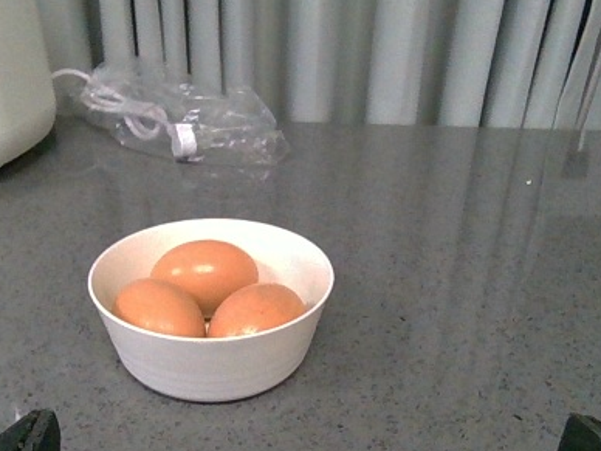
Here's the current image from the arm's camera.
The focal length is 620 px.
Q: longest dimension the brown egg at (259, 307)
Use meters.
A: 0.044 meters
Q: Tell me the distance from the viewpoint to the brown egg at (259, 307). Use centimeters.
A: 28.3 centimeters
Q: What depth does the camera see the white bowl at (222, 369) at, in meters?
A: 0.271 meters
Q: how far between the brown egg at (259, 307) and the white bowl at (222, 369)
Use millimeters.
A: 34 millimeters
